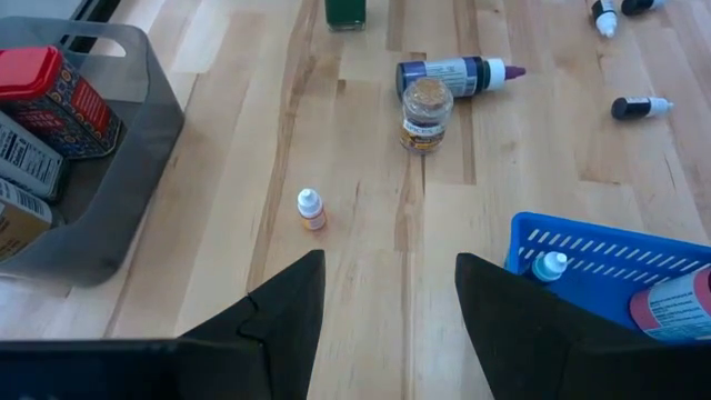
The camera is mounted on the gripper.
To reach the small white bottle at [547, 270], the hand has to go right.
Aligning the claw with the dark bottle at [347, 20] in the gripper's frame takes 24 millimeters left and 108 millimeters up.
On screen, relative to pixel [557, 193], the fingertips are lower.
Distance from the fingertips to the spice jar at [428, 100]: 195 millimeters.
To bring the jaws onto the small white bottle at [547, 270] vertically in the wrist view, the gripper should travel 60 millimeters down.
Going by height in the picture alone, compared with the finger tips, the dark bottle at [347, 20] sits higher.
